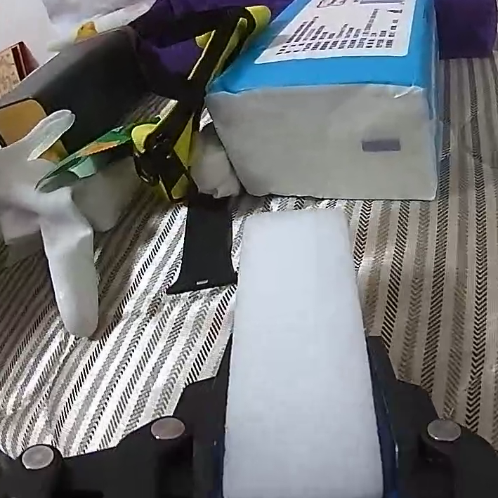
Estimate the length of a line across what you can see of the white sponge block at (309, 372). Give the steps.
Physical size: about 3.0 cm
Edge pixels: (230, 372), (369, 372)
Apparent size = 369 - 230 = 139 px
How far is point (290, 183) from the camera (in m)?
0.191
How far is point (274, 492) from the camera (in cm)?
7.0
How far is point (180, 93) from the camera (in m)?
0.168
